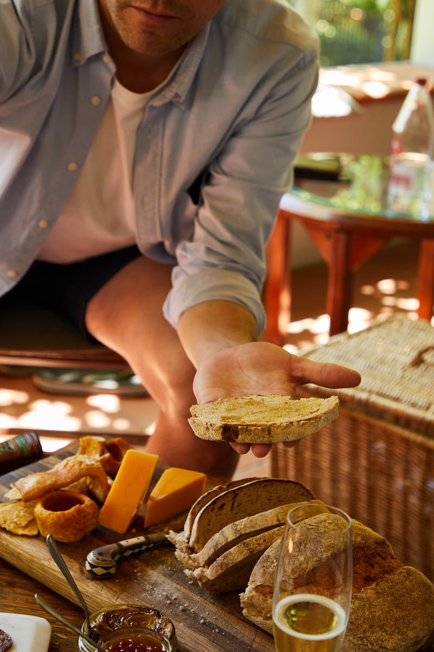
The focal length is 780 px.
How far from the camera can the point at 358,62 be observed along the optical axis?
475 cm

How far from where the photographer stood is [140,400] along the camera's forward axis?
2.80 meters

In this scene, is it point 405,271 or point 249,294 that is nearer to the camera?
point 249,294

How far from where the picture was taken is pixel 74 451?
1358mm

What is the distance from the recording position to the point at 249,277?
5.41 ft

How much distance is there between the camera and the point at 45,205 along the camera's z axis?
164cm

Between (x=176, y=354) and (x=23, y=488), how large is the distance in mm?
512

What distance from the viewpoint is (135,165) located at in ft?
5.47

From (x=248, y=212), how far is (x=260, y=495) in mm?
729

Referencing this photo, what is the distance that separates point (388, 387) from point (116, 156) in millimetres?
789

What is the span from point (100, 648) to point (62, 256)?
111 centimetres

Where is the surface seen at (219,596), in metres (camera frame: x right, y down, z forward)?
(0.00, 0.35, 1.01)

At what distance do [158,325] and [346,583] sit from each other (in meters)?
0.93

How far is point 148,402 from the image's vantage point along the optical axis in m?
2.78

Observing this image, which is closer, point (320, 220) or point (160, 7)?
point (160, 7)

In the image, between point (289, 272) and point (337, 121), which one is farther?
point (337, 121)

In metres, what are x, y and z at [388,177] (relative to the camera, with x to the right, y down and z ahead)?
(0.59, -0.51, 2.70)

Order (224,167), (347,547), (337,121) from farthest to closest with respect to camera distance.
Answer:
(337,121) → (224,167) → (347,547)

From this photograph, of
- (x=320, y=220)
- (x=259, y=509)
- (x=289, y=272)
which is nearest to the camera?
(x=259, y=509)

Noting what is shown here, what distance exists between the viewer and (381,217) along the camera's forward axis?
2.27m

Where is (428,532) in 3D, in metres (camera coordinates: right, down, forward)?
(0.48, 0.47, 1.79)

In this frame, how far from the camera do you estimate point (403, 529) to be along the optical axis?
183 cm

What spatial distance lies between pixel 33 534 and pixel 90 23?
975mm
